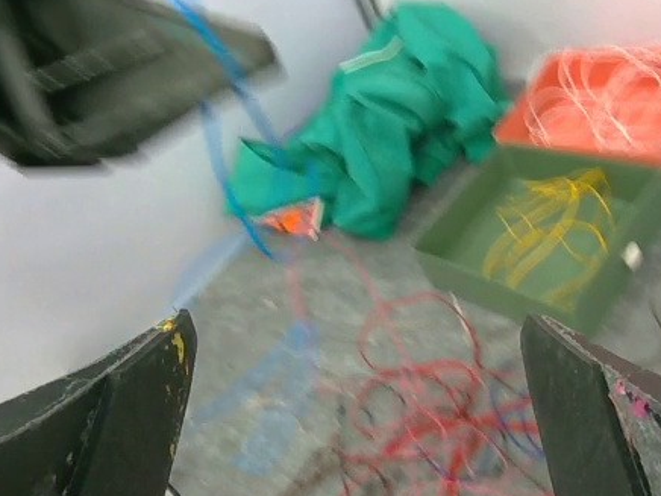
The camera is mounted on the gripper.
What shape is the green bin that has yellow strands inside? Rectangular
What depth would a depth sensor at the camera report for the point at (340,135) (meters)? Leave out the unit. 0.704
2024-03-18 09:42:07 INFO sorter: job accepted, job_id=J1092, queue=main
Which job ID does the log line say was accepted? Job ID J1092
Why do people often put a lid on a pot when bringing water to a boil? A lid traps heat and steam, so the water boils faster and uses less energy.
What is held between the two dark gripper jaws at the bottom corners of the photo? Nothing
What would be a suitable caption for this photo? Colorful cables lie tangled on a grey surface beside open bins and a crumpled green cloth.
